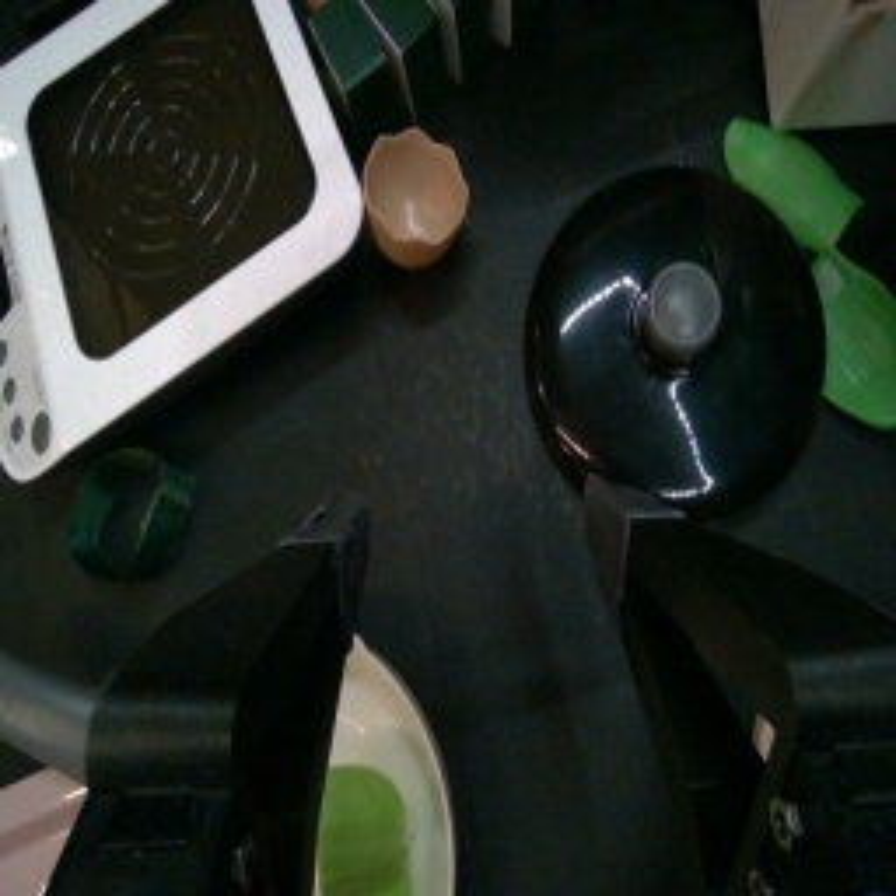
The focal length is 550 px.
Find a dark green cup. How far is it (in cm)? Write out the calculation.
Location: (134, 516)
Opposite edges: (78, 497), (183, 537)
Size in the image = √((183 − 78)² + (537 − 497)²) = 112 px
True size ≈ 4.7 cm
Depth = focal length × true size ÷ size in the image = 550 × 4.7 ÷ 112 = 23.1 cm
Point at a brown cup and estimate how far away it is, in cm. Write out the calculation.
Location: (418, 201)
Opposite edges: (365, 197), (467, 197)
Size in the image = 467 − 365 = 102 px
True size ≈ 4.4 cm
Depth = focal length × true size ÷ size in the image = 550 × 4.4 ÷ 102 = 23.7 cm
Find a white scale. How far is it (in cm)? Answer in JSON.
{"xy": [159, 180], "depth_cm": 24.6}
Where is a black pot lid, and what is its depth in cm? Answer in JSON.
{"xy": [684, 334], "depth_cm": 20.5}
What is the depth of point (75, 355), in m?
0.234
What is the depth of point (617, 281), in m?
0.229
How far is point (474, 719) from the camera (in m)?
0.218
